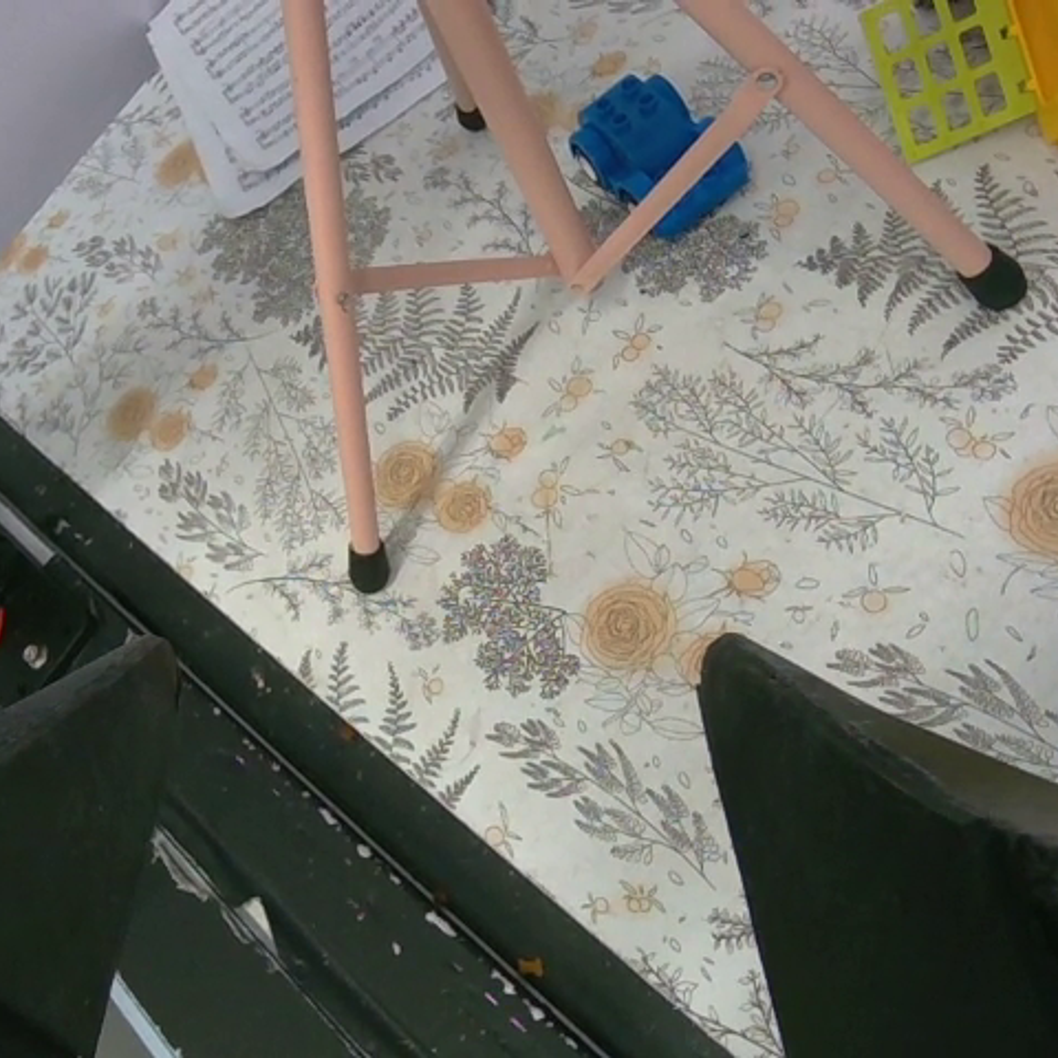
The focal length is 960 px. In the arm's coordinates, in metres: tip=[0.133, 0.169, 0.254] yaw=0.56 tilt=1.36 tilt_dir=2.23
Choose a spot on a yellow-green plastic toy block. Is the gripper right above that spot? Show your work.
Yellow-green plastic toy block: pixel (951, 56)
Spot straight below the gripper: (731, 864)
Gap right in the picture ≈ 0.148 m
Gap up in the picture ≈ 0.336 m
Picture right, in the arm's axes = (cos(yaw), sin(yaw)) = (cos(0.56), sin(0.56)) = (0.847, 0.531)
Picture up, in the arm's axes = (-sin(yaw), cos(yaw)) = (-0.531, 0.847)
Move = gap right × picture right + gap up × picture up = 0.148 × (0.847, 0.531) + 0.336 × (-0.531, 0.847) = (-0.053, 0.363) m
Goal = tip + move = (0.133, 0.169) + (-0.053, 0.363) = (0.080, 0.532) m
Length of the move = √((-0.053)² + 0.363²) = 0.367 m
Lined up (within 0.02 m)? 0.367 ≥ 0.02, so no
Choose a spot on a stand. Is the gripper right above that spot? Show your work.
Stand: pixel (483, 76)
Spot straight below the gripper: (731, 864)
Gap right in the picture ≈ -0.027 m
Gap up in the picture ≈ 0.265 m
Picture right, in the arm's axes = (cos(yaw), sin(yaw)) = (cos(0.56), sin(0.56)) = (0.847, 0.531)
Picture up, in the arm's axes = (-sin(yaw), cos(yaw)) = (-0.531, 0.847)
Move = gap right × picture right + gap up × picture up = -0.027 × (0.847, 0.531) + 0.265 × (-0.531, 0.847) = (-0.164, 0.210) m
Goal = tip + move = (0.133, 0.169) + (-0.164, 0.210) = (-0.031, 0.379) m
Length of the move = √((-0.164)² + 0.210²) = 0.266 m
Lined up (within 0.02 m)? 0.266 ≥ 0.02, so no
